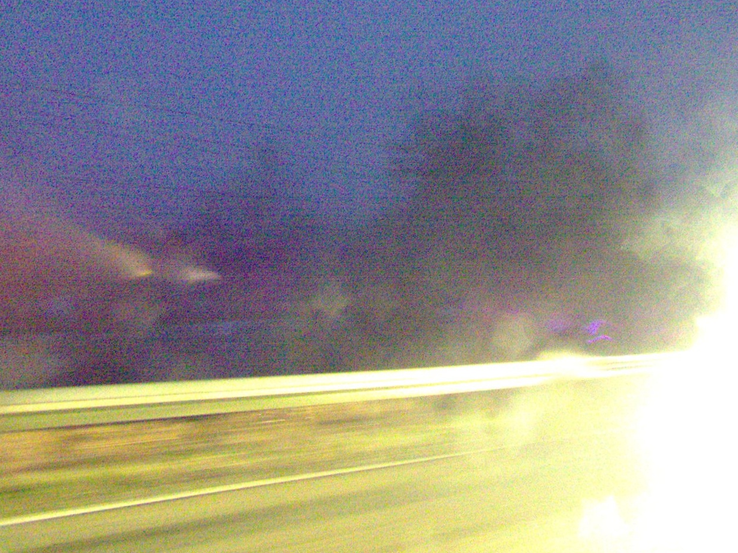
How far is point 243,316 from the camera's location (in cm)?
2644

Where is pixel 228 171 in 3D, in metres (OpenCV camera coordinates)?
(-6.04, -4.35, 25.77)

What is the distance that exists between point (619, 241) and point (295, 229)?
24.6 meters

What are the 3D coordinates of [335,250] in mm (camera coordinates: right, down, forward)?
(-1335, -1029, 24322)

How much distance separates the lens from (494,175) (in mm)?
31423

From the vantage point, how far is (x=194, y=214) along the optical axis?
2633 centimetres

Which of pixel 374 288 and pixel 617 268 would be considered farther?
pixel 617 268

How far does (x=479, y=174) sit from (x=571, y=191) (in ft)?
24.1

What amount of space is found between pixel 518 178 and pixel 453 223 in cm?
735

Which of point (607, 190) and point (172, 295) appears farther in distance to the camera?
point (607, 190)

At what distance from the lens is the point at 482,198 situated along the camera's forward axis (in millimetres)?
32593

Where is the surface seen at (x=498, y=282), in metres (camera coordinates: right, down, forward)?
(7.38, 0.33, 32.47)

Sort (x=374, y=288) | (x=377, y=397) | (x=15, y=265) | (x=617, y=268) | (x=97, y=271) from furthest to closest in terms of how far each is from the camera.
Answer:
1. (x=617, y=268)
2. (x=15, y=265)
3. (x=374, y=288)
4. (x=97, y=271)
5. (x=377, y=397)

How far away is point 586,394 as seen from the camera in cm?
787

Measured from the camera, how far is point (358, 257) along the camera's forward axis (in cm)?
2521

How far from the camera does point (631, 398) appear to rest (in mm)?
7785

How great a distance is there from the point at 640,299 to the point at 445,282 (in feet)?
39.6

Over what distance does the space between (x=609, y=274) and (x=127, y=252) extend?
2648 centimetres

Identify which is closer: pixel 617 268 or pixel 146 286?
pixel 146 286

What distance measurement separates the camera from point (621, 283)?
37948 mm

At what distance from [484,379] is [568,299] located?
3415cm

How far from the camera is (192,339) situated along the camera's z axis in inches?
1082

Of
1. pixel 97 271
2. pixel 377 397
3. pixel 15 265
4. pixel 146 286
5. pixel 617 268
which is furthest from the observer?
pixel 617 268
